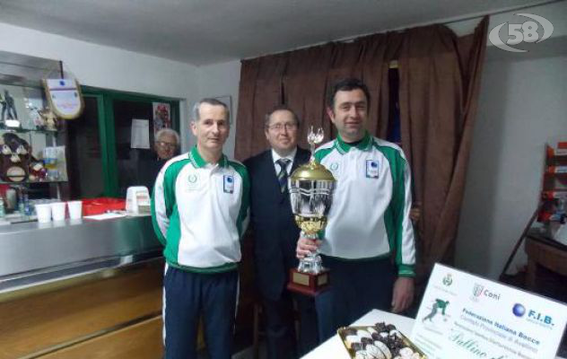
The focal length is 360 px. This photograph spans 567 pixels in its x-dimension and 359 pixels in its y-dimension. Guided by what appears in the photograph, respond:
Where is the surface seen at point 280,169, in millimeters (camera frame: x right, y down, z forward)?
(-15, -49, 1725)

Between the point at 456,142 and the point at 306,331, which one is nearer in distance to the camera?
the point at 306,331

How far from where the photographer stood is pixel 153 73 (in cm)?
343

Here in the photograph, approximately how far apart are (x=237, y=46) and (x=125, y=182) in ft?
5.28

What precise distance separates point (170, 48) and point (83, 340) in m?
2.39

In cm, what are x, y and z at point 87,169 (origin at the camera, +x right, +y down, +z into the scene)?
(-169, -9, 310)

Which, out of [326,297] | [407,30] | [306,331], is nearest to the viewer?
[326,297]

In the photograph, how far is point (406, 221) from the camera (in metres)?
1.47

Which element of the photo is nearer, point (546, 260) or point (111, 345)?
point (111, 345)

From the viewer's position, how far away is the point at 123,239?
174 centimetres

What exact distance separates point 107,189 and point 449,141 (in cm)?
281

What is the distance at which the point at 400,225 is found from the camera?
1490 millimetres

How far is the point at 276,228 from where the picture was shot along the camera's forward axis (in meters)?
1.68

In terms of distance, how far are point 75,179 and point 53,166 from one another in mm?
263

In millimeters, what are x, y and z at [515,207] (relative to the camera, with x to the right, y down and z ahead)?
(1689, 206, 2623)

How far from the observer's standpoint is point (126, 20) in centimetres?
244

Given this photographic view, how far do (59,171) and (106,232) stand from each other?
4.86 feet

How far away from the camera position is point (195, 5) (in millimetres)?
2178

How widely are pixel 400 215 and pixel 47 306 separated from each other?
1.55 metres

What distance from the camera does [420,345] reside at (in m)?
0.93

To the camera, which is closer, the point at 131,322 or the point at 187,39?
the point at 131,322

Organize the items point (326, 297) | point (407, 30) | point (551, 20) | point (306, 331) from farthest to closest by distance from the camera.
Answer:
point (407, 30), point (551, 20), point (306, 331), point (326, 297)

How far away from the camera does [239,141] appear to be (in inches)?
133
